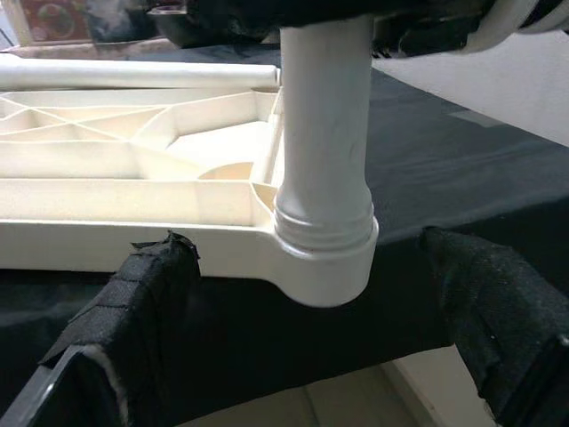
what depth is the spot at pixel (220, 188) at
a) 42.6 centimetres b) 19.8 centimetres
b
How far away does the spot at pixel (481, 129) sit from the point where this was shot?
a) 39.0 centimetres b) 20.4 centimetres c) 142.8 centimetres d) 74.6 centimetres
a
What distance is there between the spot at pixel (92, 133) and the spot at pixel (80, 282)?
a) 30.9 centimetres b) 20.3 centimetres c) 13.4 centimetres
c
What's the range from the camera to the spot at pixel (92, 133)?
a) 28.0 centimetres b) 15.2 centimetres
a
